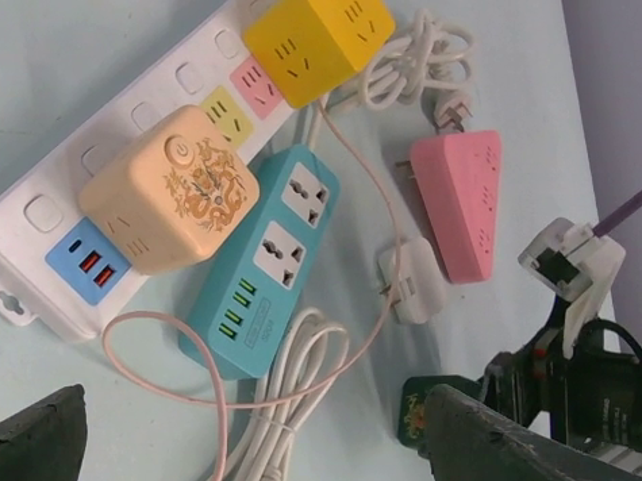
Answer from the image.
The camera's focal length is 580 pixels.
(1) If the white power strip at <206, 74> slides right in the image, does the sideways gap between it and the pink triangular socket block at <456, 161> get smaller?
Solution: yes
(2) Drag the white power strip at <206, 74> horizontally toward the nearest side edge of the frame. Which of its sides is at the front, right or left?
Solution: left
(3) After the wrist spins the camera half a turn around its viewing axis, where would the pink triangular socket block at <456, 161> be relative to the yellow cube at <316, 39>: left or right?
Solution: left
